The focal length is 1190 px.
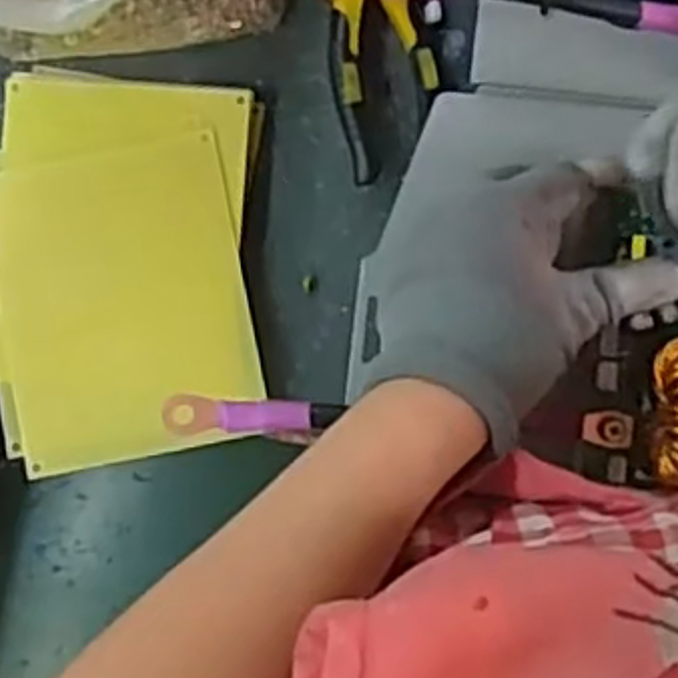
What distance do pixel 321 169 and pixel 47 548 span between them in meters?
0.873

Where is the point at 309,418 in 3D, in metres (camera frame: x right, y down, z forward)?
(-0.012, 0.031, 0.487)

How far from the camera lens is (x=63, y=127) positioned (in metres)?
0.606

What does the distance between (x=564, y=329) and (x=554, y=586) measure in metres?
0.157

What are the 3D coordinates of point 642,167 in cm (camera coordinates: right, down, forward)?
(8.5, -4.8, 33.1)

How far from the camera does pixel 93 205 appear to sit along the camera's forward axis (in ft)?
2.045

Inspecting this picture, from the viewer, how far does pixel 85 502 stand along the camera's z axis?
135.7cm

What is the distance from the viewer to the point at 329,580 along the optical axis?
1.251ft

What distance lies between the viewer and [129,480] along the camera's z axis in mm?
1371

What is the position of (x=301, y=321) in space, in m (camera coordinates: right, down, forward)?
(-0.019, -0.009, 0.607)

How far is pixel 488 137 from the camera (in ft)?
1.632

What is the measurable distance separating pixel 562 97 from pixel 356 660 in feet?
1.053

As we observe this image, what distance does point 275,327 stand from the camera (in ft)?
1.998

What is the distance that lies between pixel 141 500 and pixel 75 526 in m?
0.078

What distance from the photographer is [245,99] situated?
590 mm

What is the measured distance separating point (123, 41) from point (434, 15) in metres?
0.158

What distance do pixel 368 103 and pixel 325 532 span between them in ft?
0.891

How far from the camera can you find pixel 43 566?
1354 mm
